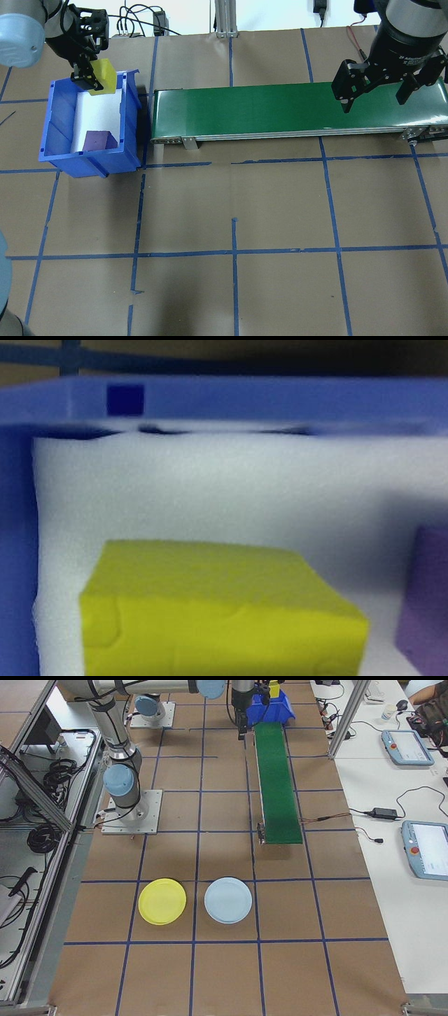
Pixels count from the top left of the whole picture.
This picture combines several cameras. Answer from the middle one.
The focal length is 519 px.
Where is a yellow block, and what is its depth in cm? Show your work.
Position in the image: (218, 646)
Endpoints: (83, 647), (364, 647)
Apparent size = 364 - 83 = 281 px
True size ≈ 5.8 cm
Distance from the camera = focal length × true size / apparent size = 519 × 5.8 / 281 = 10.7 cm
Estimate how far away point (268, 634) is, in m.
0.106
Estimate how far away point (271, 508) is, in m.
0.248
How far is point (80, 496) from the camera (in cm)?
25.2
